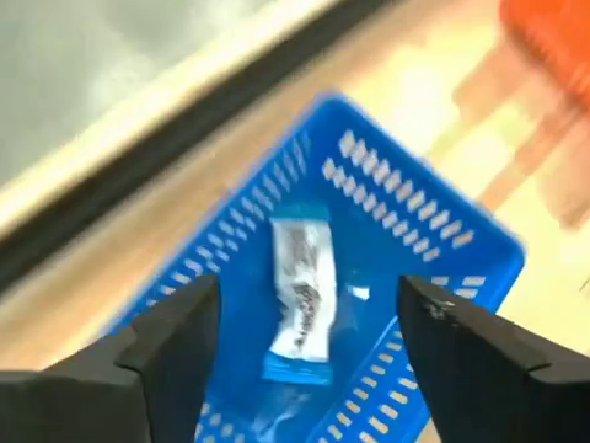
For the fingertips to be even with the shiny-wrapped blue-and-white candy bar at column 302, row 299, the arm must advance 8.0 cm.
